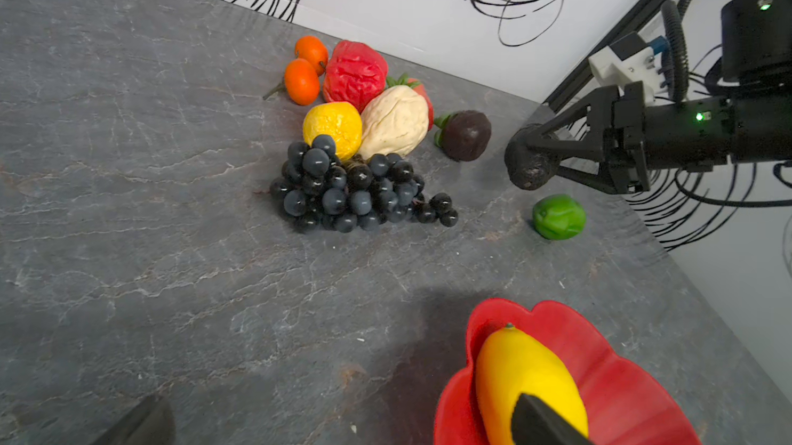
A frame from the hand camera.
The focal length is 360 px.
<question>offset fingertips→the lemon at pixel (334, 119), gripper frame, all three axes
I need it in mm.</question>
<answer>To get to the lemon at pixel (334, 119): 8 mm left, 8 mm up and 251 mm forward.</answer>
<question>Compute the distance between the fingertips and the fruit bowl at pixel (640, 428). I need it in mm.</question>
<answer>312 mm away.</answer>
